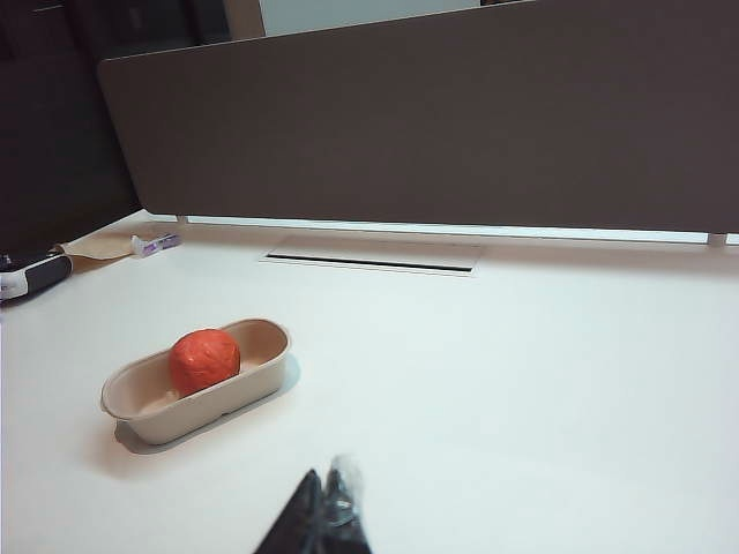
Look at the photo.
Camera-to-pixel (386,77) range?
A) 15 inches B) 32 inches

B

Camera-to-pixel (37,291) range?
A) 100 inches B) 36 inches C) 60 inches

B

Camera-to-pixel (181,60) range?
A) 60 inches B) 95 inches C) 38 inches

C

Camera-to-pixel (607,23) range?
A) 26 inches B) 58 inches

A

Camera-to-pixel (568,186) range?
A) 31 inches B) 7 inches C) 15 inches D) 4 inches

A

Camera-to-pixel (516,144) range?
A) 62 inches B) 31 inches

B

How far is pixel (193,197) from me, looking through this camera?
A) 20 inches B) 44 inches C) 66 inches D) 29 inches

B

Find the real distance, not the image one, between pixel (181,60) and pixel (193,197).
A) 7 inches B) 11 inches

B

